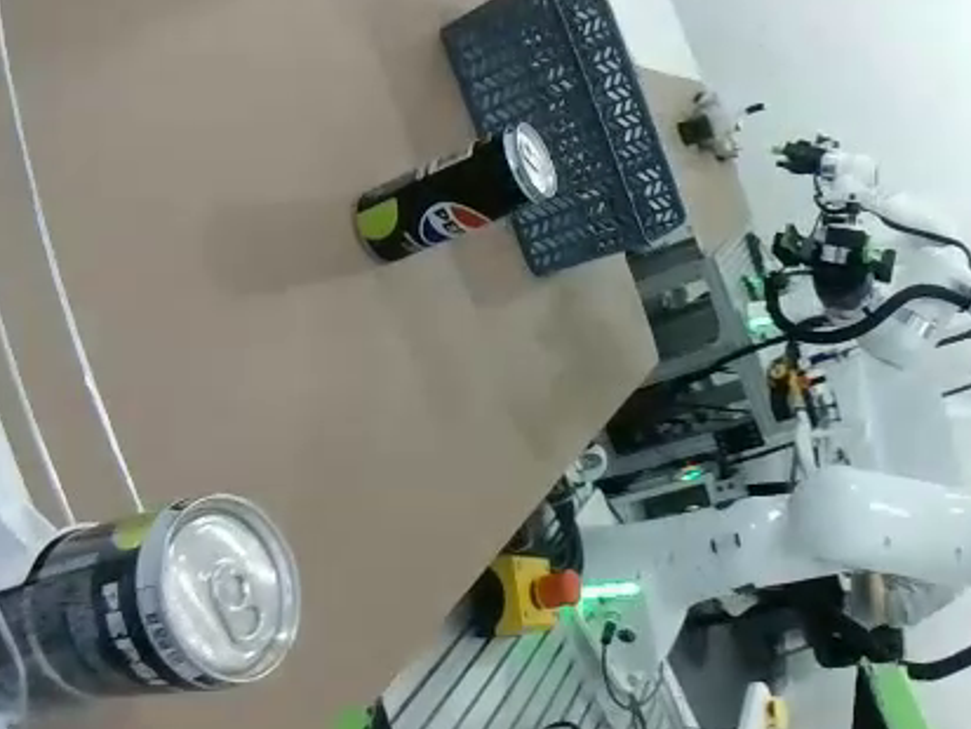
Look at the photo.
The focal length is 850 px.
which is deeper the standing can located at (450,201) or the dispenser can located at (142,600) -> the standing can
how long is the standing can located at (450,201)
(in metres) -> 0.150 m
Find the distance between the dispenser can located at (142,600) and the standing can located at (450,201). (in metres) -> 0.419 m
